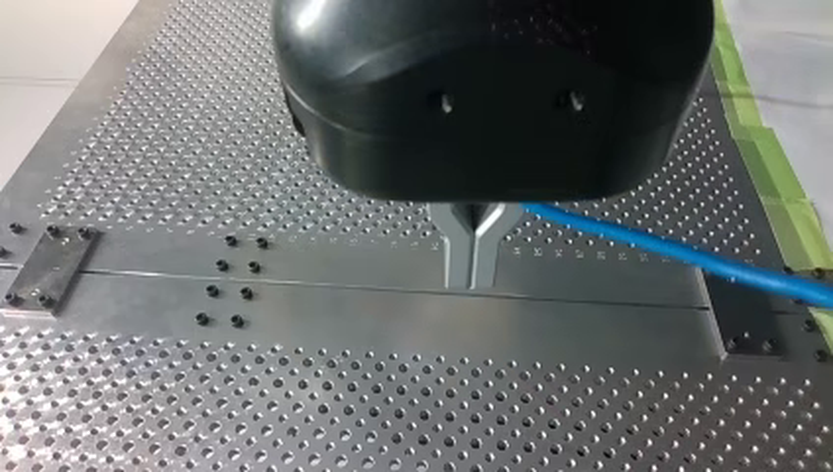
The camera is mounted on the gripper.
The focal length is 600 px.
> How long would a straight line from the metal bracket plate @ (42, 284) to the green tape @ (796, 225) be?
about 0.719 m
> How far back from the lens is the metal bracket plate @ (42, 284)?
about 0.536 m
